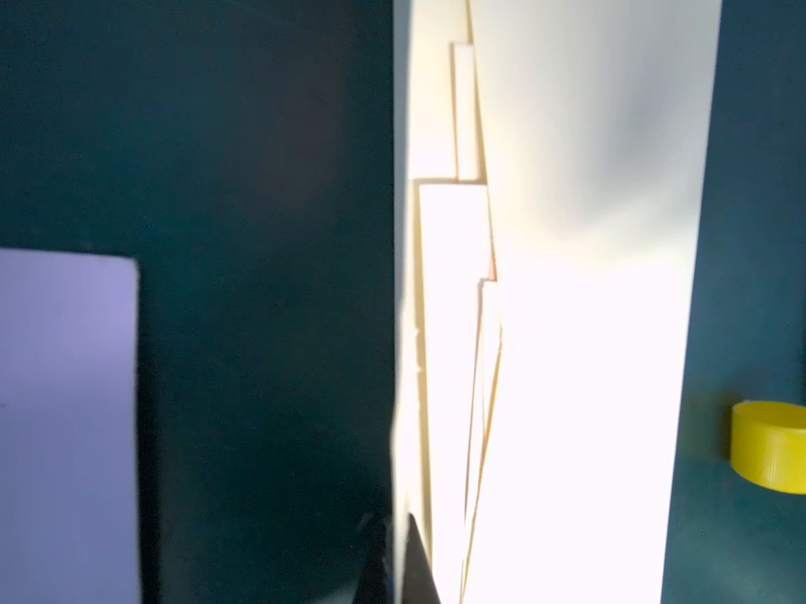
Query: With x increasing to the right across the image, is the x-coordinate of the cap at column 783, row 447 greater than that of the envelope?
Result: yes
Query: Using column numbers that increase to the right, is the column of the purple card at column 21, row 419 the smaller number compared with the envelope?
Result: yes
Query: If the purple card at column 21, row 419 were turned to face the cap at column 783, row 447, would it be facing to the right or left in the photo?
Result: right
